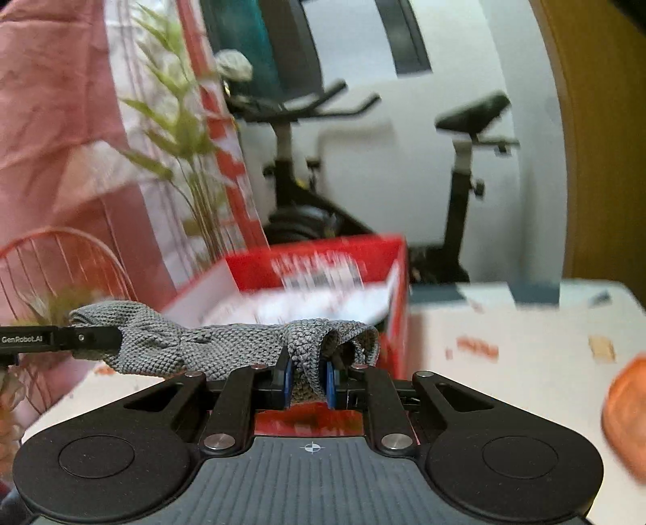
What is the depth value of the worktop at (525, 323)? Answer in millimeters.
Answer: About 340 millimeters.
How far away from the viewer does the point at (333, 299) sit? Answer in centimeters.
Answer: About 39.6 centimeters.
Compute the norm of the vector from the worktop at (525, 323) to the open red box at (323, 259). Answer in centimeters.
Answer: About 31.3 centimeters.
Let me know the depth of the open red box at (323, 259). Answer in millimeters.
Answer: About 443 millimeters.
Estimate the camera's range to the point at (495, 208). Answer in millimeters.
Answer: About 964 millimeters.
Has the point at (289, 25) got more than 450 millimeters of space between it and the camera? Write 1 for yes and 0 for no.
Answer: 1
